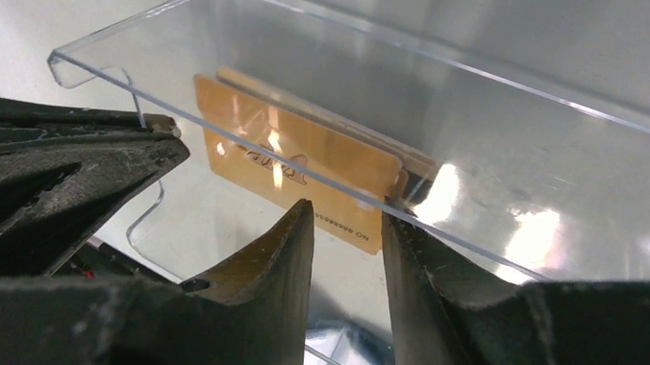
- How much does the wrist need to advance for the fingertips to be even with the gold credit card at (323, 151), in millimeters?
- Approximately 9 millimeters.
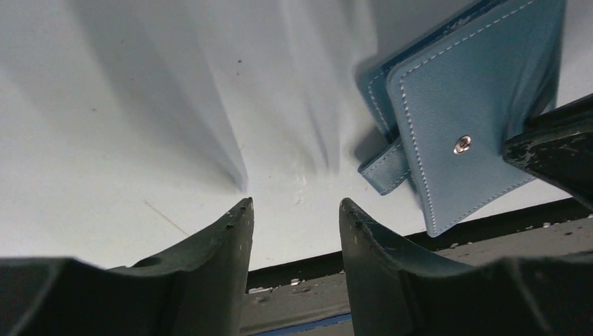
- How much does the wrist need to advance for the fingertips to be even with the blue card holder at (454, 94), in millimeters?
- Approximately 13 millimeters.
